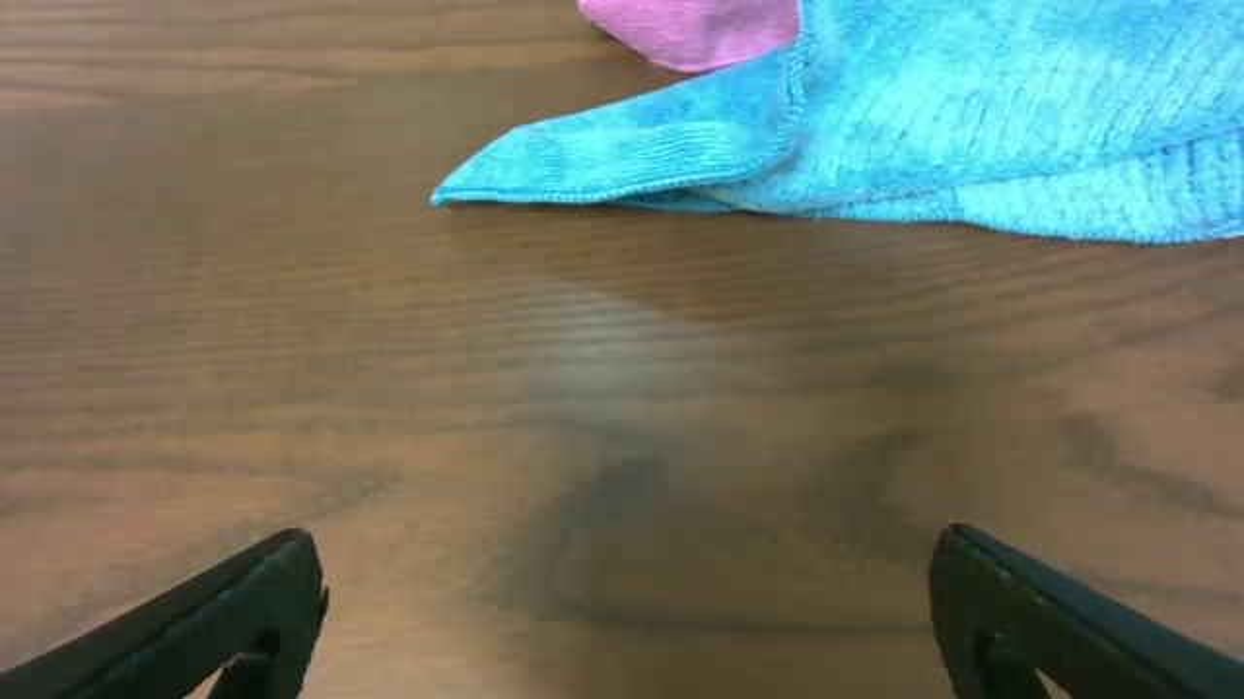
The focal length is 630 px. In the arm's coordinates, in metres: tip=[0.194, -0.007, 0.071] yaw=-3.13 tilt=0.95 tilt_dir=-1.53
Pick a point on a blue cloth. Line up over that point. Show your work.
Blue cloth: at (1035, 117)
Where the gripper would land: (627, 634)
Error right in the image ≈ 0.148 m
Error up in the image ≈ 0.170 m
Image right, in the arm's axes = (cos(yaw), sin(yaw)) = (cos(-3.13), sin(-3.13)) = (-1.000, -0.012)
Image up, in the arm's axes = (-sin(yaw), cos(yaw)) = (0.012, -1.000)
Move = error right × image right + error up × image up = 0.148 × (-1.000, -0.012) + 0.170 × (0.012, -1.000) = (-0.146, -0.172) m
Goal = tip + move = (0.194, -0.007) + (-0.146, -0.172) = (0.048, -0.179) m
Length of the move = √((-0.146)² + (-0.172)²) = 0.226 m
Lined up to begin with (within 0.02 m)? 0.226 ≥ 0.02, so no
